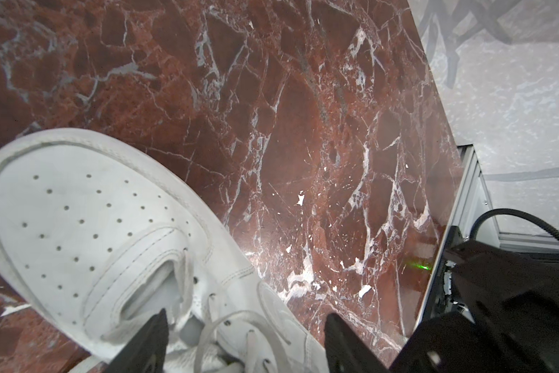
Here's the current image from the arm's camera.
Q1. How far forward is the white sneaker, measured from the fingertips along where the gripper points (centimetres)? Round it.
A1. 3 cm

Q2. So if I just push forward from here, do I pass within 3 cm of the white sneaker? (Y/N)
A2. N

